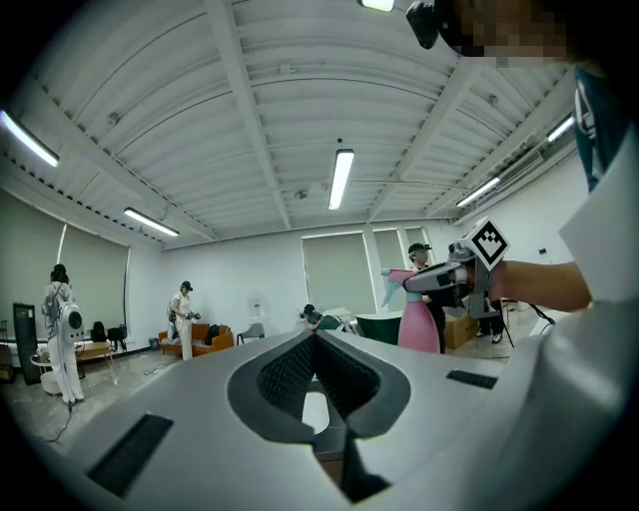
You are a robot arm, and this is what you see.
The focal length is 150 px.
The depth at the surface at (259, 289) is 3.46 meters.
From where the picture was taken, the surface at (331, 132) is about 1.48 meters away.
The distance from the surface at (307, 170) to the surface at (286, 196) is 0.72 meters.
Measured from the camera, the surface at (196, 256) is 3.51 meters away.
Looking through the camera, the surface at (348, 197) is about 2.96 meters away.
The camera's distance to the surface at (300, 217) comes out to 3.52 meters.
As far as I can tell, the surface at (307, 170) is 2.08 meters from the camera.
